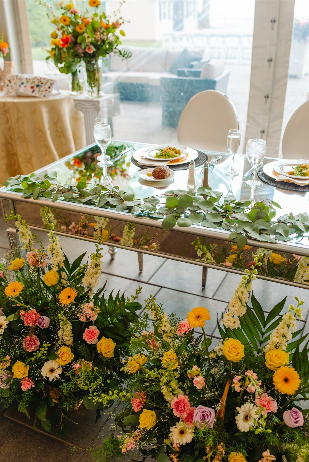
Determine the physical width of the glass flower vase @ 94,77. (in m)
0.095 meters
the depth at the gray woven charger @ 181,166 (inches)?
110.4 inches
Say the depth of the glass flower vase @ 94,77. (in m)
4.089 meters
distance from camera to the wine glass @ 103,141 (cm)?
274.5 centimeters
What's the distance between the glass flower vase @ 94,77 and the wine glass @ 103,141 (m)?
1.485 meters
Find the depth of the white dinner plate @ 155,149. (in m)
2.995 meters
